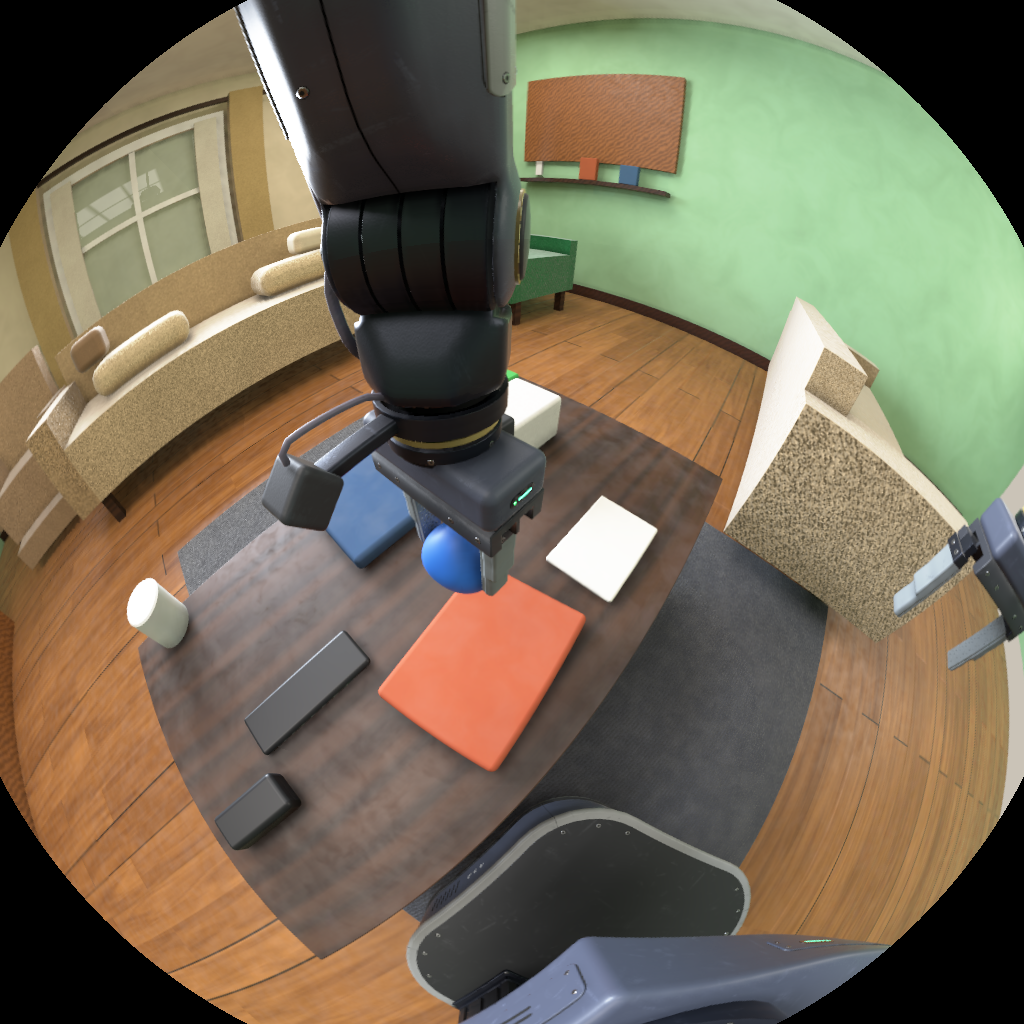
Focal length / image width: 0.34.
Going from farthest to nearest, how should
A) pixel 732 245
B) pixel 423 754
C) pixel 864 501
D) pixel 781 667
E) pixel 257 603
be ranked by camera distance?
1. pixel 732 245
2. pixel 781 667
3. pixel 864 501
4. pixel 257 603
5. pixel 423 754

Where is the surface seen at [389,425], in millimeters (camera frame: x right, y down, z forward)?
(-54, -38, 142)

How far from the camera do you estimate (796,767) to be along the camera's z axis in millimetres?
536

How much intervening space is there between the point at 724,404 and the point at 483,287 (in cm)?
203.2

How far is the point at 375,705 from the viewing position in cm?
34.3

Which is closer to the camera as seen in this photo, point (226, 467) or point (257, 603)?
point (257, 603)

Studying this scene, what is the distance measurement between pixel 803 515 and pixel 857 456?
0.22 meters

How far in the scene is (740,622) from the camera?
0.82 m

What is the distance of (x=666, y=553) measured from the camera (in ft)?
1.63

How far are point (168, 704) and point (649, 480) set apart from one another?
2.951 feet

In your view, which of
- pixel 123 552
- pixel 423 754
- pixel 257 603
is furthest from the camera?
pixel 123 552

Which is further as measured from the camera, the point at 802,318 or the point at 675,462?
the point at 802,318

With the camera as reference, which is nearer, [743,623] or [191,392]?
[743,623]

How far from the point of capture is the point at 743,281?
1.82 m

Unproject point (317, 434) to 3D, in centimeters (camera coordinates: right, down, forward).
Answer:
(-84.9, -33.8, 132.9)

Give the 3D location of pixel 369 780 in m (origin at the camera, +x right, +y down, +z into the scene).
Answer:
(-0.159, 0.299, 0.283)

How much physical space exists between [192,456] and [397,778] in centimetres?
190.5

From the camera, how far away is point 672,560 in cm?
48.9

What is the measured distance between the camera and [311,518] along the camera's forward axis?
11.8 centimetres

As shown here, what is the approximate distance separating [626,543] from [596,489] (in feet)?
0.39

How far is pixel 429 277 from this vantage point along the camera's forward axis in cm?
9.7

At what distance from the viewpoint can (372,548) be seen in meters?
0.46

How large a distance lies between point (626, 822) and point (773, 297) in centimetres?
308.1
